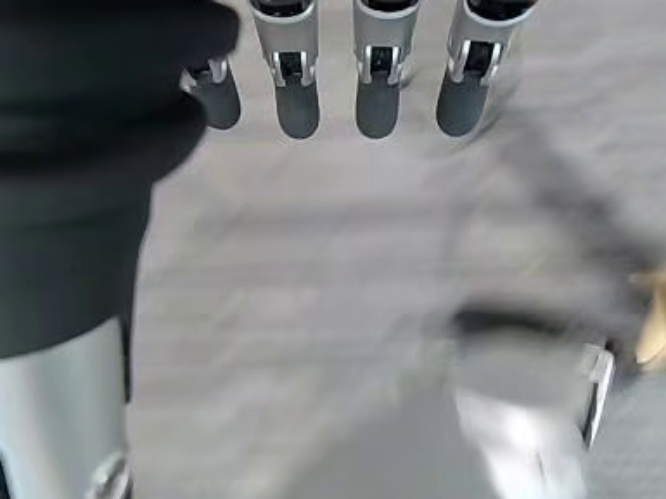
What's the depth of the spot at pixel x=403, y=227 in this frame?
56.1 centimeters.
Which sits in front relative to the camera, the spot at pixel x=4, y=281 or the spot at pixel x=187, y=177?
The spot at pixel x=4, y=281.
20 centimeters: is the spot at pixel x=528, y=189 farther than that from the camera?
Yes.
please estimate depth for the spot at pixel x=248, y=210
58.1 centimeters.
